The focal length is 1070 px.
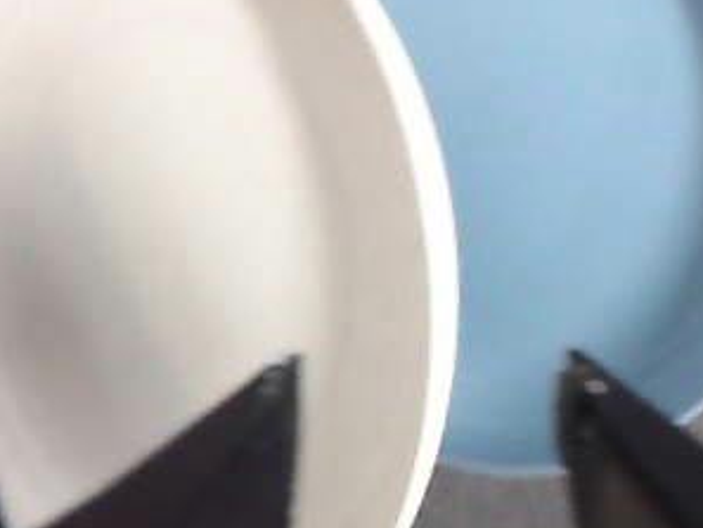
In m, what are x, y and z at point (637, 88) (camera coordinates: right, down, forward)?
(0.085, -0.052, 0.312)

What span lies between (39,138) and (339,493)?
5.55 inches

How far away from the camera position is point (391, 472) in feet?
0.616

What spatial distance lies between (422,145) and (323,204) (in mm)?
45

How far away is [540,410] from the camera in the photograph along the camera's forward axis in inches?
12.74

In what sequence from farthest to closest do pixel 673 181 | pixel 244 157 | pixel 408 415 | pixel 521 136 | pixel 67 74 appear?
pixel 521 136, pixel 673 181, pixel 67 74, pixel 244 157, pixel 408 415

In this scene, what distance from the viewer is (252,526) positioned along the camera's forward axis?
0.362 ft

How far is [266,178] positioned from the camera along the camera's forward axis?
0.805ft

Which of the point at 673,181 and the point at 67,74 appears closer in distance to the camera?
the point at 67,74

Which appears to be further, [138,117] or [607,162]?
[607,162]

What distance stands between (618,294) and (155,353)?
135 millimetres

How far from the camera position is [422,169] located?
0.192 metres

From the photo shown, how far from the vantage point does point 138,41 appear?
26.4 centimetres

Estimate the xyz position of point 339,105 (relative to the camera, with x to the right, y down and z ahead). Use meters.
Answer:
(-0.002, -0.032, 0.218)

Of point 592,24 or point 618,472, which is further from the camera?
point 592,24

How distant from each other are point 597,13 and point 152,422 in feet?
0.569

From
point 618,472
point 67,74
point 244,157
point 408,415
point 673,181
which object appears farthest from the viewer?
point 673,181

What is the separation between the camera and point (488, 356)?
1.119 ft

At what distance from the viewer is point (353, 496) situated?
0.645ft

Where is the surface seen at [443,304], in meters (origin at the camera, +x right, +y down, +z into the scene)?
(0.016, 0.007, 0.187)

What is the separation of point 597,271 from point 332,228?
4.71 inches

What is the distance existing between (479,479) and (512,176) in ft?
0.382

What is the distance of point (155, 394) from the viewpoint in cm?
27.4
